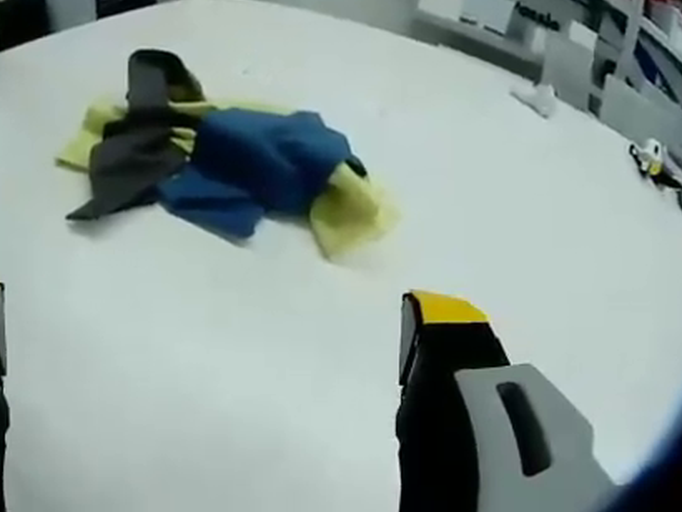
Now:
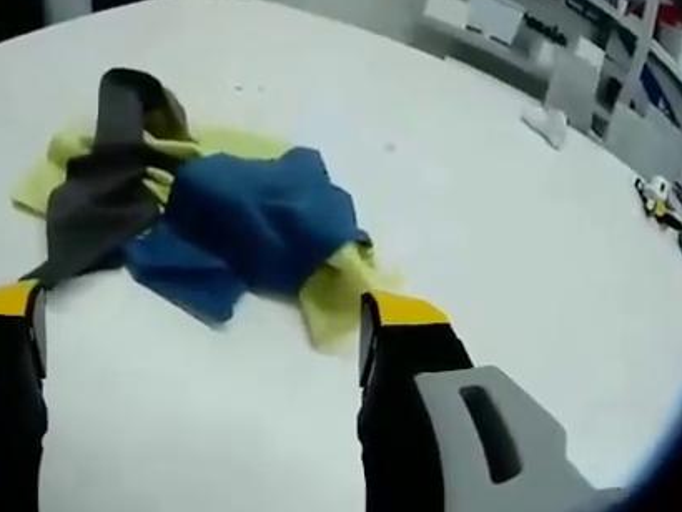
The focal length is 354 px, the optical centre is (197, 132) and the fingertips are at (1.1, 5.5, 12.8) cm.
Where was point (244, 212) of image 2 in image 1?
[259, 147]
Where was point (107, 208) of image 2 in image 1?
[143, 155]
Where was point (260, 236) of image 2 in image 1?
[274, 166]
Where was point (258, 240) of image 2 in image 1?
[273, 169]
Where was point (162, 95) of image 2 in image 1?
[182, 69]
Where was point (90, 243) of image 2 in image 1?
[128, 185]
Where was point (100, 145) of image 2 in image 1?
[132, 110]
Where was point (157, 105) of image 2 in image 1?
[177, 80]
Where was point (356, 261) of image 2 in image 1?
[354, 178]
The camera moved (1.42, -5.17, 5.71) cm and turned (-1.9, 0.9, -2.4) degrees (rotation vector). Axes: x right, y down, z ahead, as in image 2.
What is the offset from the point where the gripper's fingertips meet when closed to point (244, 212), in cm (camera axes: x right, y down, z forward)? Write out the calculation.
In image 1: (259, 147)
Lens distortion: small
With the camera's turn undone = (259, 147) rotated by (1.9, -0.9, 2.4) degrees = (253, 138)
Parallax in y = 138 − 212 = -74 px
Pixels from centre = 138 − 132 = 6 px
Depth = (focal length × move down − pixels from centre × move ahead) ÷ parallax = (354 × (-5.17) − 6 × 5.71) ÷ (-74) = (-1830.18 − 34.26) ÷ (-74) = -1864.44 ÷ (-74) = 25.2 cm
Right of the camera ≈ 3.5 cm
Down from the camera ≈ 5.9 cm
Offset = (right, down, depth) − fingertips = (3.5, 5.9, 25.2) − (1.1, 5.5, 12.8) = (2.4, 0.4, 12.4) cm
Would closing now pinch that exact spot? no
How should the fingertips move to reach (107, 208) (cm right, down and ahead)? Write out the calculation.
In image 1: (143, 155)
Lens distortion: small
With the camera's turn undone = (143, 155) rotated by (1.9, -0.9, 2.4) degrees = (137, 141)
Parallax in y = 141 − 208 = -67 px
Pixels from centre = 141 − 132 = 9 px
Depth = (focal length × move down − pixels from centre × move ahead) ÷ parallax = (354 × (-5.17) − 9 × 5.71) ÷ (-67) = (-1830.18 − 51.39) ÷ (-67) = -1881.57 ÷ (-67) = 28.1 cm
Right of the camera ≈ -7.4 cm
Down from the camera ≈ 6.3 cm
Offset = (right, down, depth) − fingertips = (-7.4, 6.3, 28.1) − (1.1, 5.5, 12.8) = (-8.5, 0.8, 15.3) cm
Would closing now pinch that exact spot? no
